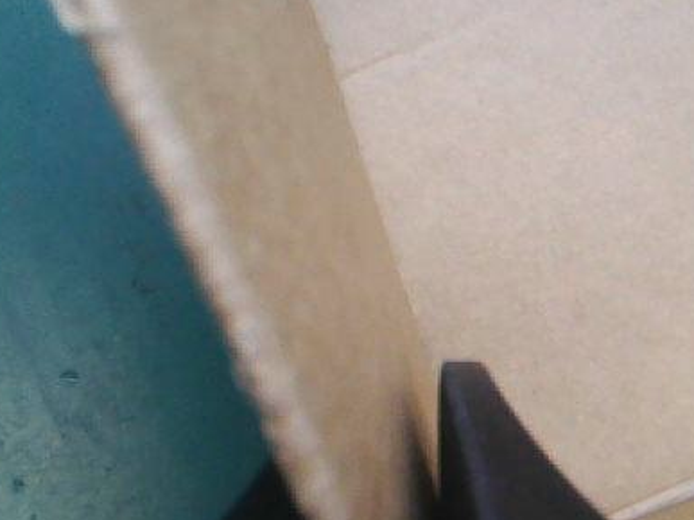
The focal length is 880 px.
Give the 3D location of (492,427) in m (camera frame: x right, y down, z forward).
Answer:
(0.016, 0.018, 0.098)

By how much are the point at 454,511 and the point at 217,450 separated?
0.127 metres

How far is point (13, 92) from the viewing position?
7.96 inches

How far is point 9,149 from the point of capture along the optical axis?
0.205 meters

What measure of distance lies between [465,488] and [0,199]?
0.153 m

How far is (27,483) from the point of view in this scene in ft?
0.722

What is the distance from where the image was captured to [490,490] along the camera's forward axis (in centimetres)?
8.5

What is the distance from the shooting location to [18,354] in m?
0.214

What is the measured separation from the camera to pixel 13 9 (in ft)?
0.652

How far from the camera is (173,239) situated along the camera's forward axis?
0.207m

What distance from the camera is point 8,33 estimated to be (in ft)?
0.655

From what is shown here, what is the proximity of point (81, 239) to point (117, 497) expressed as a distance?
63mm

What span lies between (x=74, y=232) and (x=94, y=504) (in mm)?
66

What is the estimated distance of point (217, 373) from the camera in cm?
21.3

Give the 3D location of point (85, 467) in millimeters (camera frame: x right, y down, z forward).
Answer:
(-62, 49, 219)

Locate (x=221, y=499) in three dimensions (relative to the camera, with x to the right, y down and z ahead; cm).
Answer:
(-3.0, 5.7, 21.9)
